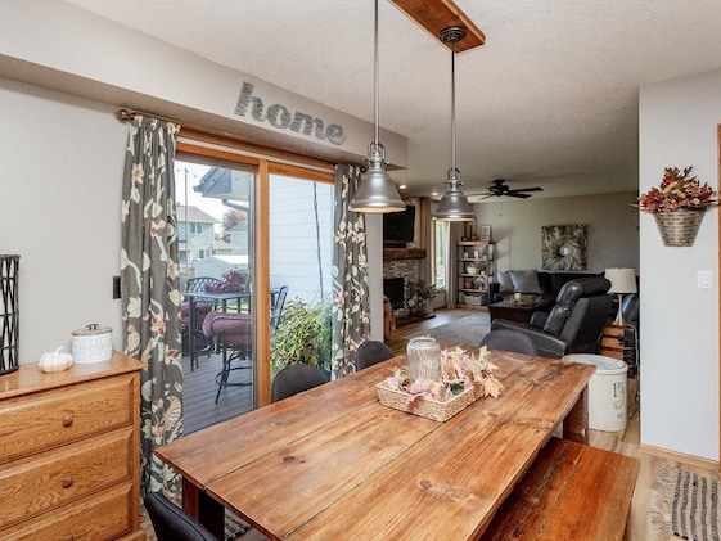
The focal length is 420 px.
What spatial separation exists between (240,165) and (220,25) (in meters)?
1.18

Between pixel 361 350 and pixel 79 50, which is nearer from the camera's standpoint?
pixel 79 50

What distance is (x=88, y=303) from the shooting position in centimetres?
227

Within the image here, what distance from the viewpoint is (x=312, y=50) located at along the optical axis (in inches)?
92.2

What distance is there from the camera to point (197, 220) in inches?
115

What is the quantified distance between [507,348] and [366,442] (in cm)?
172

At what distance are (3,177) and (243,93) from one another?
4.42 feet

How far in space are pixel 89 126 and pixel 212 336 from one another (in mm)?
1576

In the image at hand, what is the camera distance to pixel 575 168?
6035 millimetres

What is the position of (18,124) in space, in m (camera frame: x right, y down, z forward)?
(-1.66, -0.71, 2.00)

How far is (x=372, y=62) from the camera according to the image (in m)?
2.51

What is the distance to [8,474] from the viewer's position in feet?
5.36

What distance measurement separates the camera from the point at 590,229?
28.5 feet

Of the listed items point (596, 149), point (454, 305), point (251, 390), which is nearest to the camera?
point (251, 390)

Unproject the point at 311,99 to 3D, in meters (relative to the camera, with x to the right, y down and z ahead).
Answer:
(-0.36, -1.24, 3.06)

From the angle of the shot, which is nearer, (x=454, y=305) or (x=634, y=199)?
(x=634, y=199)

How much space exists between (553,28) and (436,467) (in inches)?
83.9

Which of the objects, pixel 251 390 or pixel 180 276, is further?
pixel 251 390

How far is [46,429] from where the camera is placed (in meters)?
1.73

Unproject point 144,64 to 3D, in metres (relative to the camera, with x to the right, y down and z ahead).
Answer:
(-1.11, -1.06, 2.14)

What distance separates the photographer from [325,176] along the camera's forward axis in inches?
149

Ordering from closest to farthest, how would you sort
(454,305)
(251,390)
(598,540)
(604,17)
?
1. (598,540)
2. (604,17)
3. (251,390)
4. (454,305)

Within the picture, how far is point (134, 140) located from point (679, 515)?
11.9 feet
